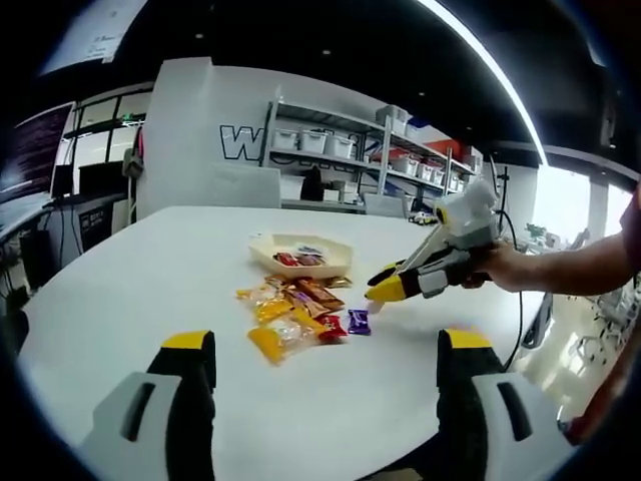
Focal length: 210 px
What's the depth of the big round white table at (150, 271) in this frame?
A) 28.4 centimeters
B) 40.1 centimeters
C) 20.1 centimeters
A
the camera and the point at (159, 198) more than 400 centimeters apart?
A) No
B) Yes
A
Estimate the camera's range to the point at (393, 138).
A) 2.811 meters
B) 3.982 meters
A
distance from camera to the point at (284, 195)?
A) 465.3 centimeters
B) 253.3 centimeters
B
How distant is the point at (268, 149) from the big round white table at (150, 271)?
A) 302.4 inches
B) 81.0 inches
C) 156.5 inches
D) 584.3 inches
B
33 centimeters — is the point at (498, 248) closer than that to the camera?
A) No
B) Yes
B
